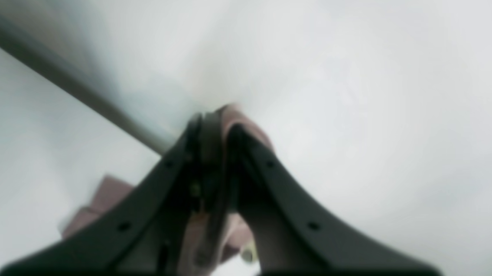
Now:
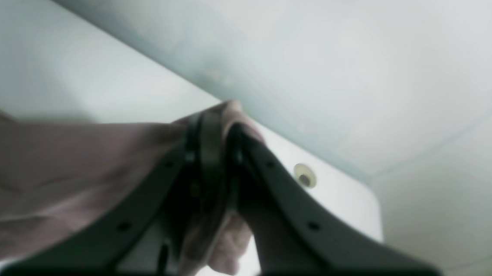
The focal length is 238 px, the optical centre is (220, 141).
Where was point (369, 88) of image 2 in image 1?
[312, 184]
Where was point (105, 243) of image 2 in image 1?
on the gripper
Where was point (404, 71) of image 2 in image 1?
[339, 176]
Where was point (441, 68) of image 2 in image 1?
[369, 180]
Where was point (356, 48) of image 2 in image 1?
[299, 152]
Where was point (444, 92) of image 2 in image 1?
[373, 197]
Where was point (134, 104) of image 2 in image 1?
[92, 181]
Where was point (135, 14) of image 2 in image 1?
[108, 88]
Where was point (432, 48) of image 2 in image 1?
[361, 164]
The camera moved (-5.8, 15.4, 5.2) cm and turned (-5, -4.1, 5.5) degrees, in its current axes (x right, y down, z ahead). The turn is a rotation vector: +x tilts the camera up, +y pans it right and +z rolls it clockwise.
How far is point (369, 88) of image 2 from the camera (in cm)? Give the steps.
In image 1: (312, 184)
Lens distortion: small
Corrected for the turn = (312, 184) rotated by (5, 4.1, -5.5) degrees = (334, 154)
Shift in y = 154 - 88 = 66 px
Pixels from centre = 154 - 141 = 13 px
Depth = (focal length · move down - pixels from centre · move ahead) / shift = (238 · 15.4 - 13 · 5.2) / 66 = (3665.2 - 67.6) / 66 = 3597.6 / 66 = 54.5 cm
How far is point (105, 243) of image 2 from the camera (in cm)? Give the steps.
In image 1: it moves with the camera, so can't triangulate
Depth ≈ 5.4 cm
